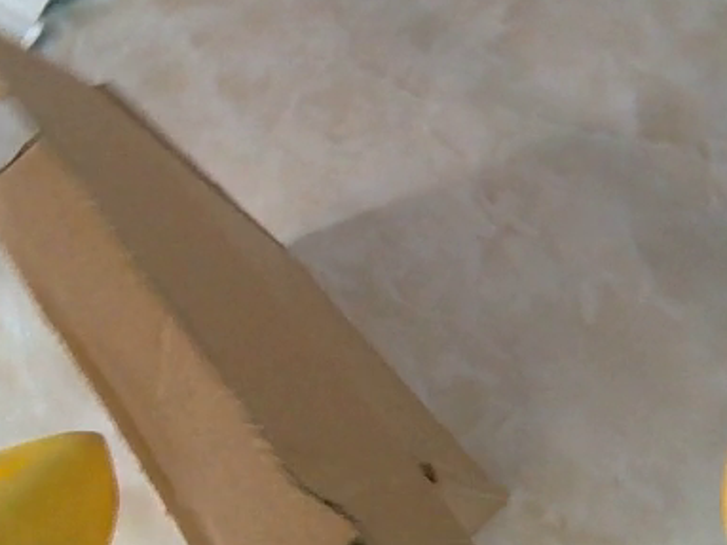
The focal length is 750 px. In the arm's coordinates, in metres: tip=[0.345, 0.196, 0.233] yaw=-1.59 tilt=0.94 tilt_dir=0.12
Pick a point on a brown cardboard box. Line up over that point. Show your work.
Brown cardboard box: at (274, 494)
Going straight down, the gripper lands at: (527, 538)
Error right in the picture ~ -0.045 m
Error up in the picture ~ 0.004 m
Picture right, in the arm's axes = (cos(yaw), sin(yaw)) = (cos(-1.59), sin(-1.59)) = (-0.019, -1.000)
Picture up, in the arm's axes = (-sin(yaw), cos(yaw)) = (1.000, -0.019)
Move = error right * picture right + error up * picture up = -0.045 * (-0.019, -1.000) + 0.004 * (1.000, -0.019) = (0.005, 0.045) m
Goal = tip + move = (0.345, 0.196) + (0.005, 0.045) = (0.350, 0.241) m
Distance to move = sqrt(0.005**2 + 0.045**2) = 0.045 m
Lined up before moving (within 0.02 m)? 0.045 >= 0.02, so no
